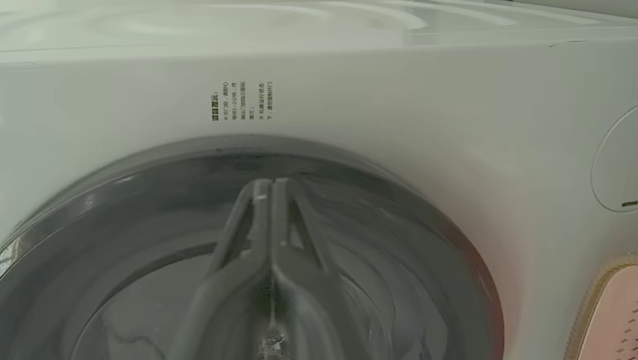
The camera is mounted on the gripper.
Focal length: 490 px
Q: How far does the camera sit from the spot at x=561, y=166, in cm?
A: Its depth is about 44.9cm.
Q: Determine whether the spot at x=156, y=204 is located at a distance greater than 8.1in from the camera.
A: Yep
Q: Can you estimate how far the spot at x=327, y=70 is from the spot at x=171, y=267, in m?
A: It comes to 0.207m.
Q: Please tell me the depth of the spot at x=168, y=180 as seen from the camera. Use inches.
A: Roughly 14.1in from the viewpoint.
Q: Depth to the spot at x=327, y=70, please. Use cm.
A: Roughly 37.9cm.
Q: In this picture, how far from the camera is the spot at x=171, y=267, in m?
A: It's 0.409m away.
